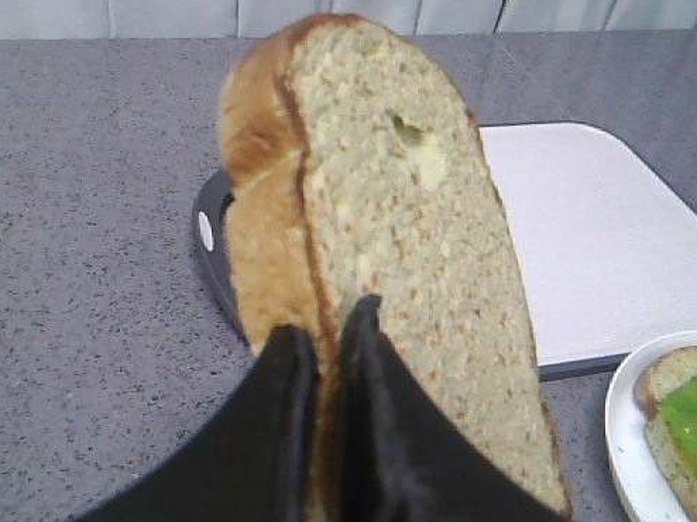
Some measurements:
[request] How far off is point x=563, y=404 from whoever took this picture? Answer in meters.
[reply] Maybe 0.379 meters.
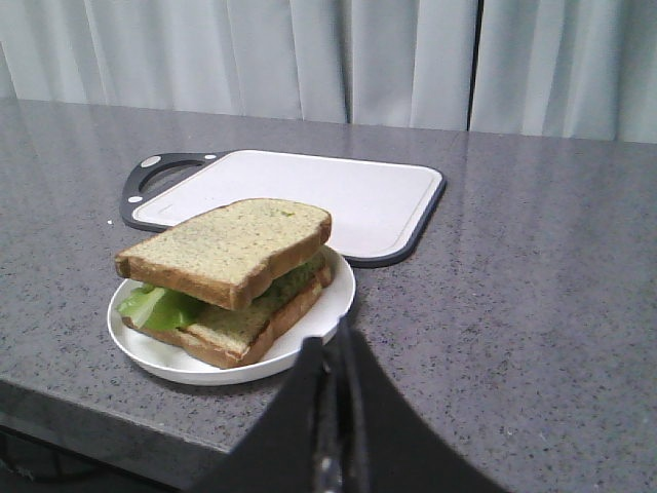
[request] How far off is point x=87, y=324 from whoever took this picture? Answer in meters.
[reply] Maybe 0.393 meters.
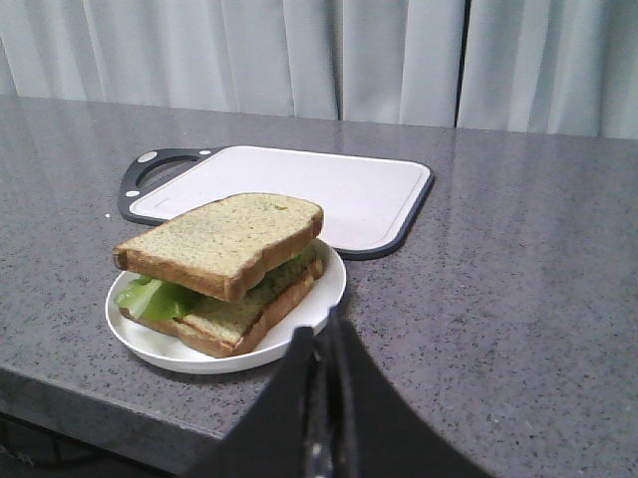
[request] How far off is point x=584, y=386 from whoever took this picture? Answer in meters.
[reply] Maybe 0.307 meters.
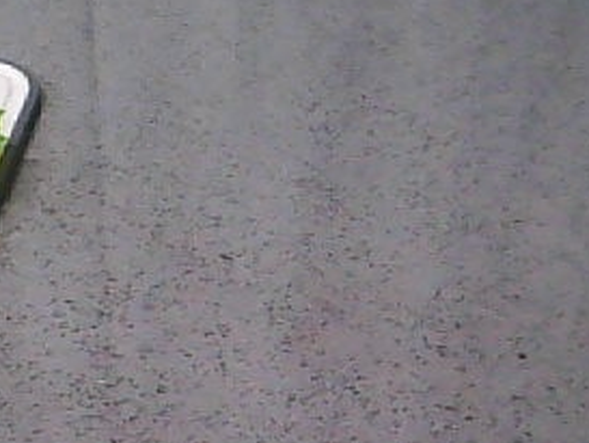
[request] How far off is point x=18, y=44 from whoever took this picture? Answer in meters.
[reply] Maybe 0.626 meters.
